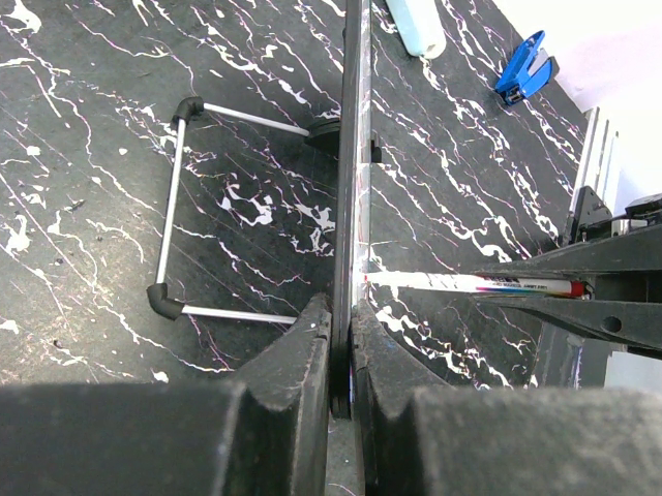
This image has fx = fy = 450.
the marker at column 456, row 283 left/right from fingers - Right: 6.8 cm
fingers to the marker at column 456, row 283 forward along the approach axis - 7.4 cm
